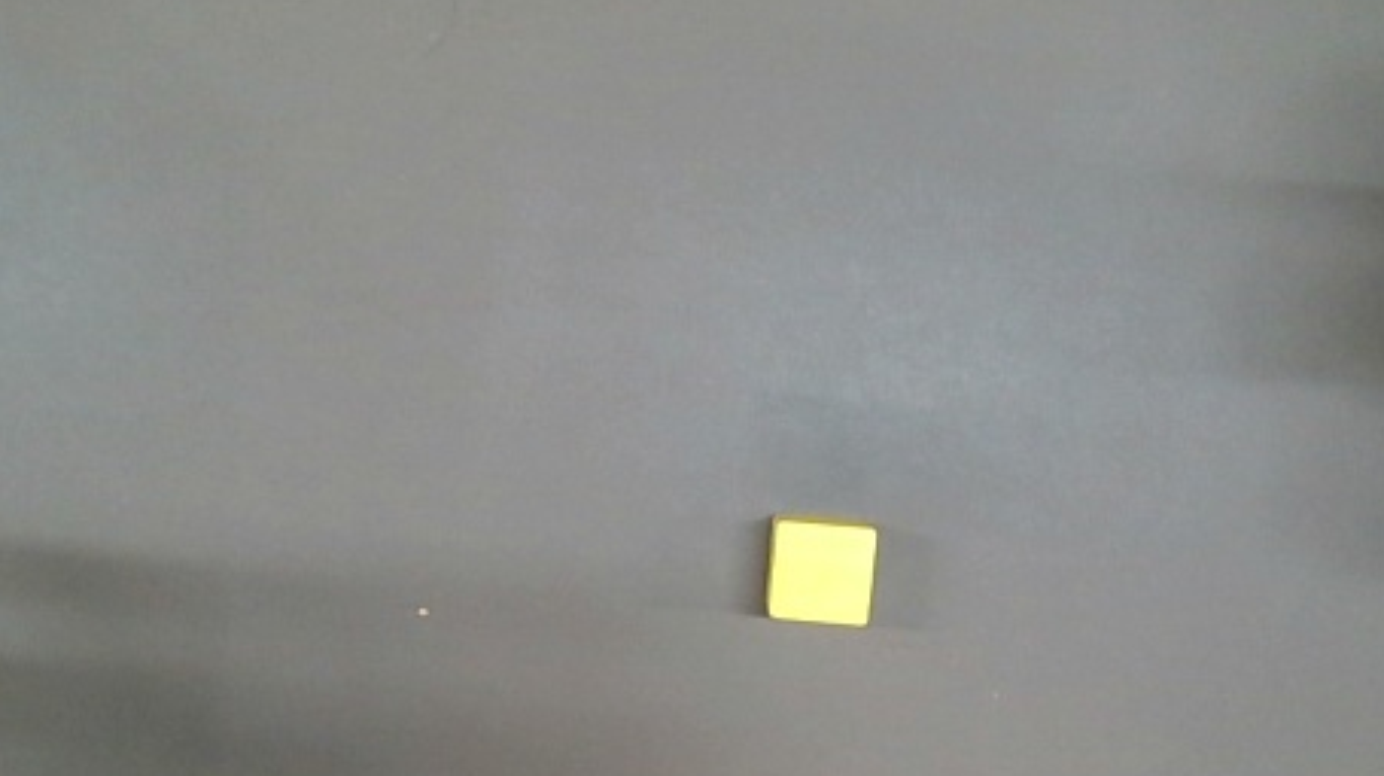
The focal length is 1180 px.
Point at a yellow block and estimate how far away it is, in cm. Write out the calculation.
Pixel: (819, 555)
Edge pixels: (816, 623), (826, 520)
Size in the image = √((826 − 816)² + (623 − 520)²) = 103 px
Actual size ≈ 5.1 cm
Depth = focal length × actual size ÷ size in the image = 1180 × 5.1 ÷ 103 = 58.4 cm
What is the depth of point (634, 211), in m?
0.614
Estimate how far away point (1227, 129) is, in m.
0.608
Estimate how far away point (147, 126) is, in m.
0.609
